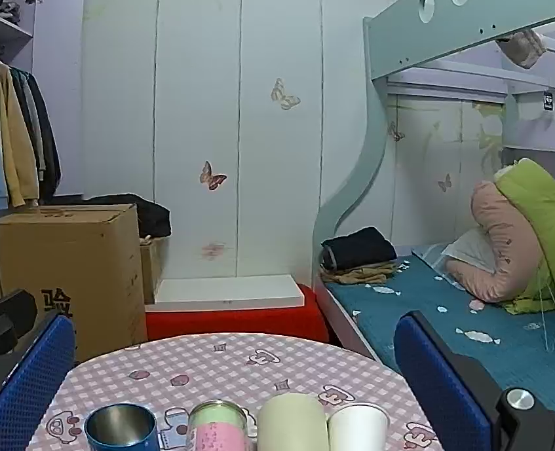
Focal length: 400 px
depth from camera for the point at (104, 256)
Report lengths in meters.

1.123 meters, roughly.

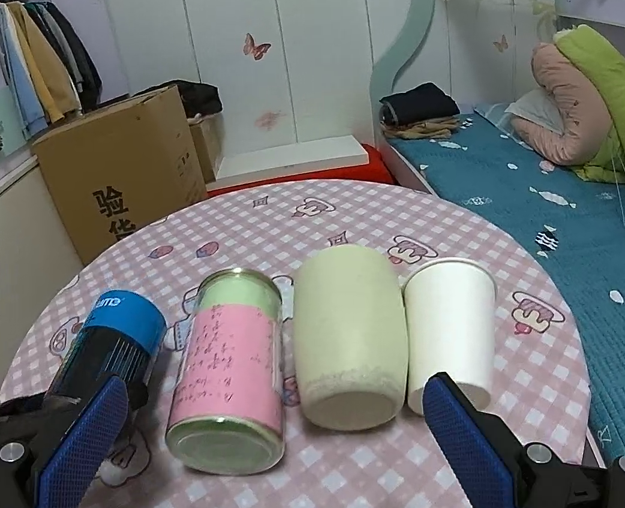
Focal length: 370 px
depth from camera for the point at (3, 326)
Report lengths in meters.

0.702 meters, roughly.

